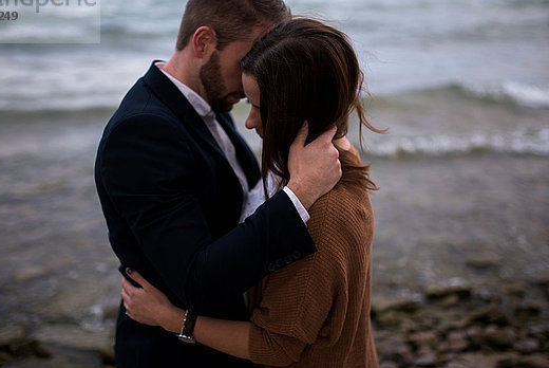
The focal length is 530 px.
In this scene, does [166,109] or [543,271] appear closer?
[166,109]

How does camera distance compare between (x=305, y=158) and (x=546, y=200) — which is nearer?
(x=305, y=158)

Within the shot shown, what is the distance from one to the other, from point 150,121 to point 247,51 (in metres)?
0.54

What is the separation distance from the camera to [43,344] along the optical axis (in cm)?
385

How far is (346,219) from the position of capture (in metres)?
1.65

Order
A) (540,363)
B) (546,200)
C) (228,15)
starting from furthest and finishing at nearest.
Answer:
1. (546,200)
2. (540,363)
3. (228,15)

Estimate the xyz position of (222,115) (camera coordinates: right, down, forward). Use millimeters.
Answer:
(-235, -307, 2357)

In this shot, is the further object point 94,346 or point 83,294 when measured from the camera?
point 83,294

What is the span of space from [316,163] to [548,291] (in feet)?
11.7

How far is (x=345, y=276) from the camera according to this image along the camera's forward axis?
64.3 inches

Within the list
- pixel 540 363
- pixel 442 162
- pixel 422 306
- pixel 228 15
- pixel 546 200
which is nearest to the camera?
pixel 228 15

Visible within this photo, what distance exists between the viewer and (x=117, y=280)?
4.70m

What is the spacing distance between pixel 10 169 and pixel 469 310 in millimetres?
5995

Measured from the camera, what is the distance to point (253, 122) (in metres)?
1.80

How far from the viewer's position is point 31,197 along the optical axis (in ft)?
20.6

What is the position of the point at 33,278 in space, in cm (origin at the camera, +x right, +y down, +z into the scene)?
(-219, 86, 472)

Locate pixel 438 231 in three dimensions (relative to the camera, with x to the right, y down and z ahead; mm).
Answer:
(1712, 489, 5553)

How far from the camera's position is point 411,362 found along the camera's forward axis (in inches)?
146

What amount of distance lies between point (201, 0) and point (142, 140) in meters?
0.75

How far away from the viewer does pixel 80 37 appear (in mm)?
15430

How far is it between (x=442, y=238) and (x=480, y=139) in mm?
3688

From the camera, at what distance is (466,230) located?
5.55m

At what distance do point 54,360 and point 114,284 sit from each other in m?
1.02
